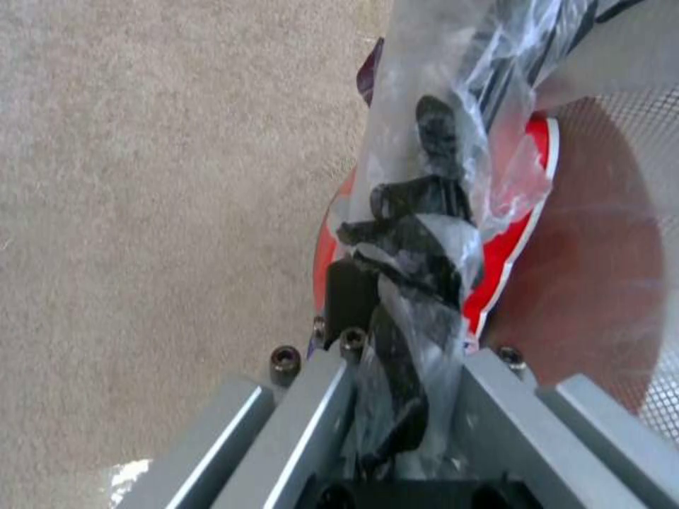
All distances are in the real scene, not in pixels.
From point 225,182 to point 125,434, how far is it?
0.22 m

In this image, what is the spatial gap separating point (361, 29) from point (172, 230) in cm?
35.3

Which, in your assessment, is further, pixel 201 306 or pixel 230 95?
pixel 230 95

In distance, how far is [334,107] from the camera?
48.2 cm

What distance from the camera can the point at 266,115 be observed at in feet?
1.47

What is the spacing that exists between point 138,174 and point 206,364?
6.96 inches

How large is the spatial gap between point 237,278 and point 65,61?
267mm

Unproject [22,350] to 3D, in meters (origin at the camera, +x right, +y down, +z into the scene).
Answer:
(-0.298, 0.068, 0.324)

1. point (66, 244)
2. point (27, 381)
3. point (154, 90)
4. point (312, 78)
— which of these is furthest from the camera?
point (312, 78)

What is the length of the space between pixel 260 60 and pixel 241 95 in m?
0.05

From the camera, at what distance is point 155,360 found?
1.162 ft

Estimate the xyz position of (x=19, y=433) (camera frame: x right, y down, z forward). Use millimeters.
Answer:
(-289, 122, 312)

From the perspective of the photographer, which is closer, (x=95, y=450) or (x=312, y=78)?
(x=95, y=450)

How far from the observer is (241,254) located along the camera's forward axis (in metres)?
0.40

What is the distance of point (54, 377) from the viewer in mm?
327

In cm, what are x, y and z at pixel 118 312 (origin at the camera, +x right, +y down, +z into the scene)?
(-22.5, 4.5, 35.3)

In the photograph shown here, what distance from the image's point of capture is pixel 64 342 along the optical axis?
334 mm

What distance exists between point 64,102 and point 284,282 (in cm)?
28.4

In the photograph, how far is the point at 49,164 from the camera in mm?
362

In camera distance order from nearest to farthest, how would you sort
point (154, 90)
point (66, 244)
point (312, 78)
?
point (66, 244) < point (154, 90) < point (312, 78)

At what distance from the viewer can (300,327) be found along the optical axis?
412 mm

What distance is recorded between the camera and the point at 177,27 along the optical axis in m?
0.44
